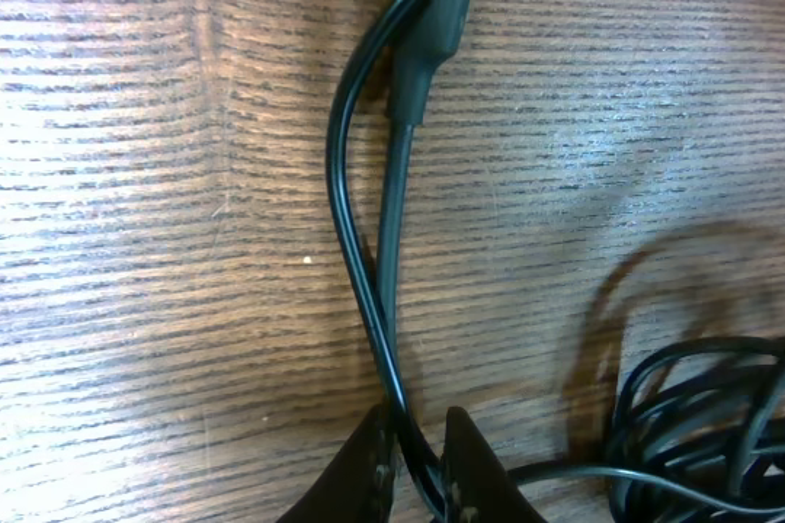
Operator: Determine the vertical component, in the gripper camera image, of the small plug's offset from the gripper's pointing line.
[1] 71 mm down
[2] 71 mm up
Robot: [2] 71 mm up
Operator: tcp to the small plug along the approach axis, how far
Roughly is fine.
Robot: 13 mm.
